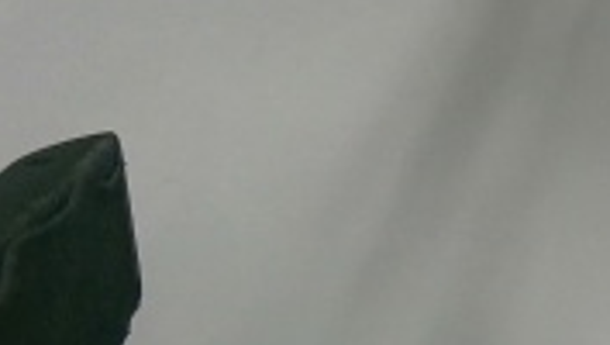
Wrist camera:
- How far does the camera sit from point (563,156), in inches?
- Approx. 9.6 in.
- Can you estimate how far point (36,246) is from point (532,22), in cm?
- Approx. 25.5 cm.
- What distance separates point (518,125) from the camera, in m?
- Approx. 0.253 m.
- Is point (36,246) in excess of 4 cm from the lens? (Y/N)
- Y.
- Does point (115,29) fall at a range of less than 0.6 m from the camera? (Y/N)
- Y.
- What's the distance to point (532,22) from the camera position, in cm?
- Approx. 29.5 cm.
